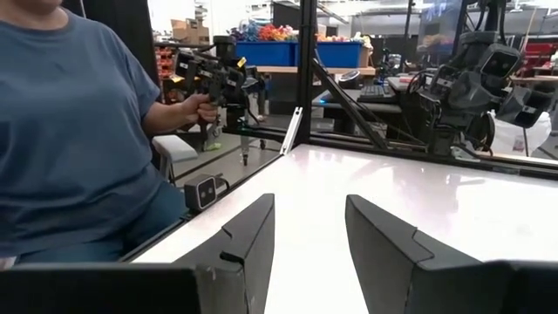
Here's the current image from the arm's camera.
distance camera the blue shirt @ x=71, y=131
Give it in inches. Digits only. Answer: 19.2
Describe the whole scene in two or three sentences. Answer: Two dark gripper fingers reach over a bare white tabletop with a black frame around its edges. On the left, a seated person in a blue top holds a black mechanical device, and more black robotic equipment stands on the right. Behind them is a cluttered workspace with blue bins, cardboard boxes and shelves.
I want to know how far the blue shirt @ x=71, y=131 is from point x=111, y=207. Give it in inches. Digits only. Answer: 6.3
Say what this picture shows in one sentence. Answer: It shows a gripper's view over an empty white table in a busy workshop, with a person in blue seated at the left holding a black device.
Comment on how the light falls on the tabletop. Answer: The tabletop is brightly lit, with a glossy glare that washes out parts of its surface.
